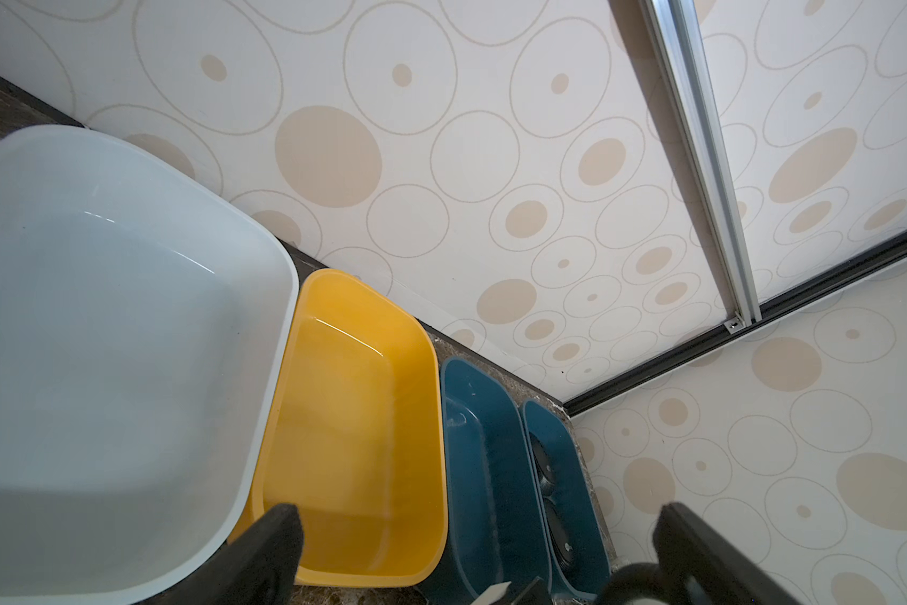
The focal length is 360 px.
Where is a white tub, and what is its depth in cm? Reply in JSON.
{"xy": [133, 290], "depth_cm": 25.8}
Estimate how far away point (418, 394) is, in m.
0.391
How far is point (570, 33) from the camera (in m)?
0.335
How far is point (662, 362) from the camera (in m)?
0.824
